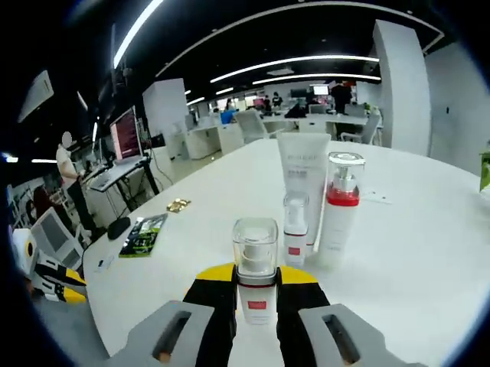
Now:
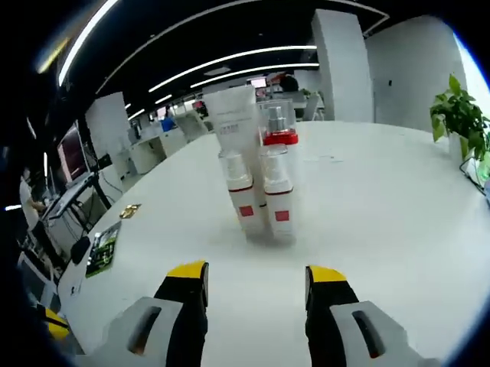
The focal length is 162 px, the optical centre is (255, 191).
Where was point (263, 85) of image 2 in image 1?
[325, 93]
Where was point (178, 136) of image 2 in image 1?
[236, 131]
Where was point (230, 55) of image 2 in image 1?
[293, 58]
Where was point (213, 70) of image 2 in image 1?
[275, 70]
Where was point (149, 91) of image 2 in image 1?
[211, 81]
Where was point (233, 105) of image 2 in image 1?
[305, 151]
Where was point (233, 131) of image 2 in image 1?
[301, 176]
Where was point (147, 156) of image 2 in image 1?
[201, 143]
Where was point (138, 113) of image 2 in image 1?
[198, 100]
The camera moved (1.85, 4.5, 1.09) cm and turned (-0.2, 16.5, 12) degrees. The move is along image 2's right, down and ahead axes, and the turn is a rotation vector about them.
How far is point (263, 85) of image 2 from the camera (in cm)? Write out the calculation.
Same point in image 1: (325, 93)
Lens distortion: too large to triangulate
Depth by eye ≈ 412.0 cm
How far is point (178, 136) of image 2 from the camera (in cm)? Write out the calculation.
Same point in image 1: (236, 131)
Lens distortion: too large to triangulate
Depth by eye ≈ 226.3 cm
